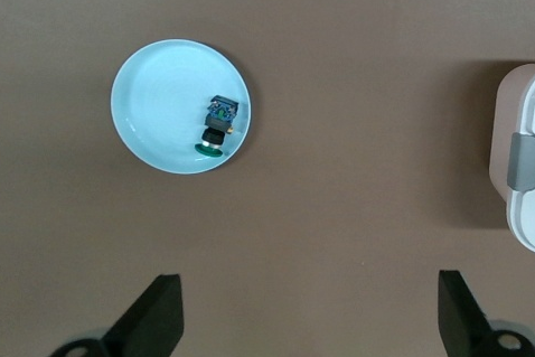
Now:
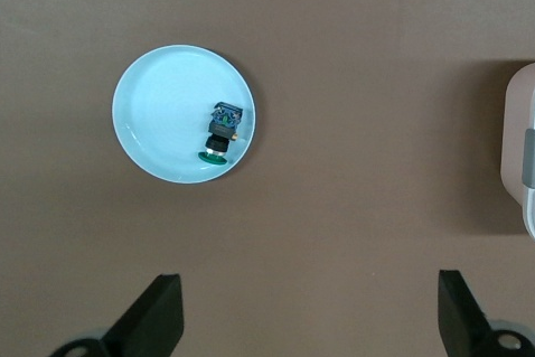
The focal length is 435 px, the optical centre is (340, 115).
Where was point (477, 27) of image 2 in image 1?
[471, 27]
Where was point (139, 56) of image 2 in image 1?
[137, 49]
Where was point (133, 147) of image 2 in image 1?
[132, 137]
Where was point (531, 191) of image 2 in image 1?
[514, 193]
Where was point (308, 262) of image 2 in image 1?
[300, 251]
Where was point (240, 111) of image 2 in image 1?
[235, 105]
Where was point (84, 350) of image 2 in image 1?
on the gripper
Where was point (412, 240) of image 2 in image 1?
[401, 232]
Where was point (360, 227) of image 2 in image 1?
[352, 219]
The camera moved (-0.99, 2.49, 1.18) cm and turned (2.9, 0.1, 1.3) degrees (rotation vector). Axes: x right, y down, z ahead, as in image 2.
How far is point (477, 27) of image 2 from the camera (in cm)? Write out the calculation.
Same point in image 1: (471, 27)
Lens distortion: small
Corrected for the turn = (471, 27) rotated by (-2.9, -0.1, -1.3) degrees = (467, 47)
Shift in y = 47 - 27 = 20 px
Pixels from centre = 47 - 115 = -68 px
Depth = (focal length × move down - pixels from centre × move ahead) / shift = (435 × 2.49 - (-68) × 1.18) / 20 = (1083.15 - (-80.24)) / 20 = 1163.39 / 20 = 58.2 cm
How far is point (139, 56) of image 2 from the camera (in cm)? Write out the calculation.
Same point in image 1: (137, 49)
Lens distortion: small
Corrected for the turn = (137, 49) rotated by (-2.9, -0.1, -1.3) degrees = (136, 76)
Shift in y = 76 - 56 = 20 px
Pixels from centre = 76 - 115 = -39 px
Depth = (focal length × move down - pixels from centre × move ahead) / shift = (435 × 2.49 - (-39) × 1.18) / 20 = (1083.15 - (-46.02)) / 20 = 1129.17 / 20 = 56.5 cm
